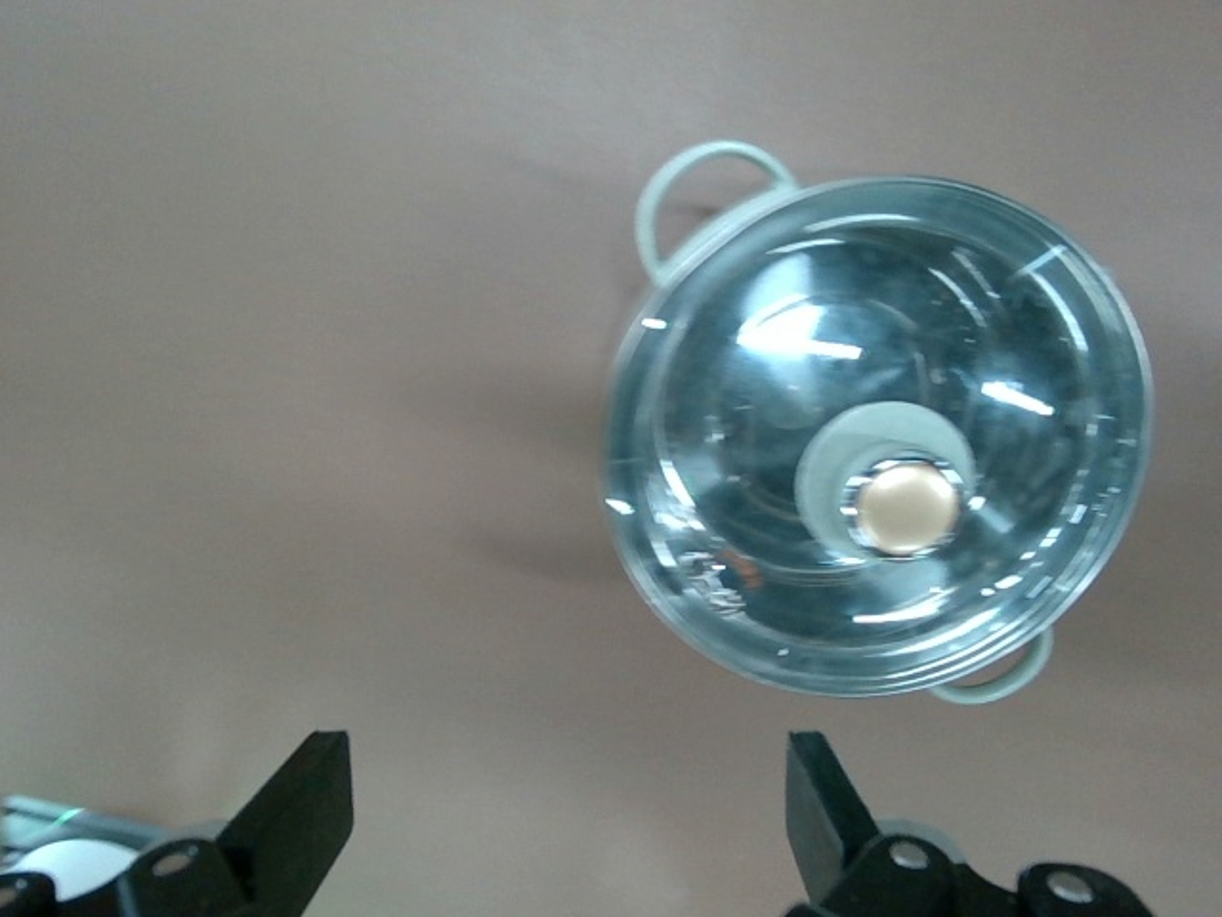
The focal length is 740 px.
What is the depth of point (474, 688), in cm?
52.7
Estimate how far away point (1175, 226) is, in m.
0.422
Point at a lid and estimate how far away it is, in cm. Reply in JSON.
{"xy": [881, 415], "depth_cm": 29.7}
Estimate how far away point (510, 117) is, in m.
0.418
